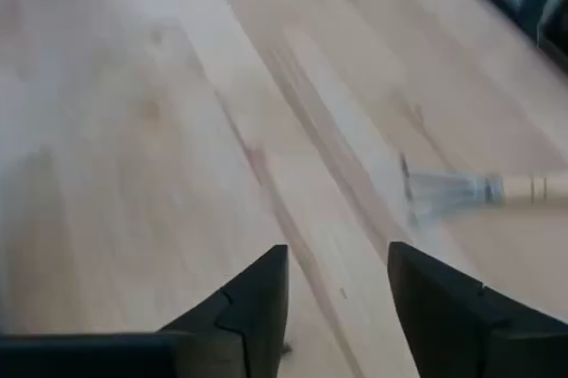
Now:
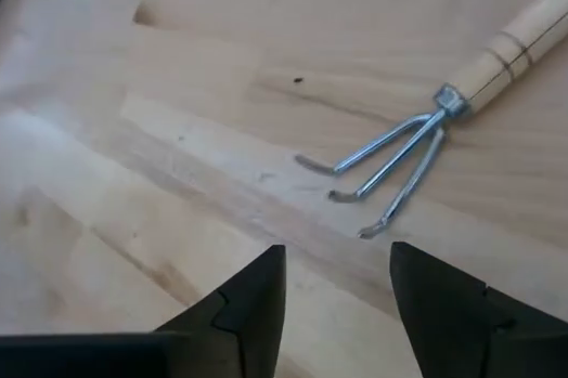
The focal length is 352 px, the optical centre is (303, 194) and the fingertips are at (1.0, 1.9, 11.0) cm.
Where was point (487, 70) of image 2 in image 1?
[523, 188]
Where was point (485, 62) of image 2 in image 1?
[525, 183]
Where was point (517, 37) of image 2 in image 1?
[548, 183]
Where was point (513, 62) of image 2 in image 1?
[536, 193]
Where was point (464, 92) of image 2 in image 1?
[506, 189]
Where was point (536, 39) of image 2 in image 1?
[554, 191]
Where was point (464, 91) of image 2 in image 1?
[506, 188]
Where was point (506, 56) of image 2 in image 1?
[536, 188]
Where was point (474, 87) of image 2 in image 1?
[511, 191]
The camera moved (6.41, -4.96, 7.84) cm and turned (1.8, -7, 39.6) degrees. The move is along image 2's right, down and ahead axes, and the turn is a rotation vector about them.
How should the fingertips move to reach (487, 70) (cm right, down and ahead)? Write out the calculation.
In image 1: (523, 188)
Lens distortion: small, but the parallax is too slight for a reliable depth
Depth by eye ≈ 12.4 cm
Right of the camera = (x - centre x) · depth / focal length = (487 - 303) · 12.4 / 352 = 6.5 cm
Down from the camera = (y - centre y) · depth / focal length = (70 - 194) · 12.4 / 352 = -4.4 cm
Offset = (right, down, depth) - fingertips = (6.5, -4.4, 12.4) - (1.0, 1.9, 11.0) = (5.5, -6.3, 1.4) cm
Between the fingers? no
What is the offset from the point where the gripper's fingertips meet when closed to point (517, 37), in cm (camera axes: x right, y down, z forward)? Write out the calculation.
In image 1: (548, 183)
Lens distortion: small, but the parallax is too slight for a reliable depth
Depth by eye ≈ 11.9 cm
Right of the camera = (x - centre x) · depth / focal length = (517 - 303) · 11.9 / 352 = 7.2 cm
Down from the camera = (y - centre y) · depth / focal length = (37 - 194) · 11.9 / 352 = -5.3 cm
Offset = (right, down, depth) - fingertips = (7.2, -5.3, 11.9) - (1.0, 1.9, 11.0) = (6.2, -7.2, 0.9) cm
Between the fingers? no
